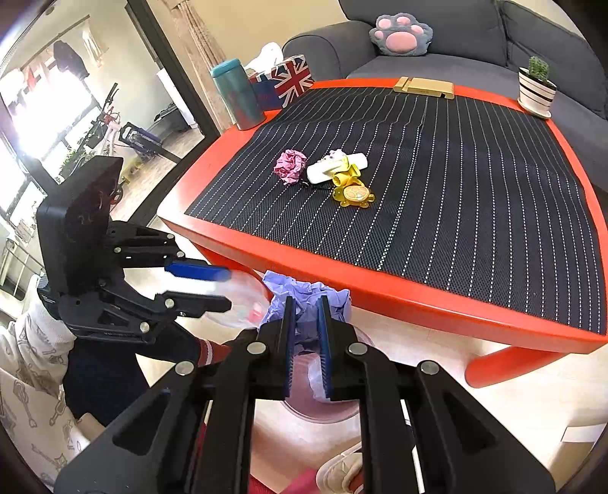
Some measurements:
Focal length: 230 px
### Please compute the straight-line distance between the red table @ column 380, row 300 and the teal tumbler @ column 238, row 95. No need to be exact. Reply in plain English.
It's about 45 cm.

### dist the flag tissue box @ column 289, row 80 to the orange turtle toy @ column 355, row 196? No need to be exact. Reply in plain English.
My estimate is 41 cm.

### need distance the wooden block @ column 424, row 88 to the crumpled purple paper ball @ column 304, row 295
No need to be exact. Reply in plain English.
roughly 46 cm

### Estimate the distance between the camera and the crumpled purple paper ball @ column 304, row 295. No need to be exact. Reply in plain English.
That's 13 cm.

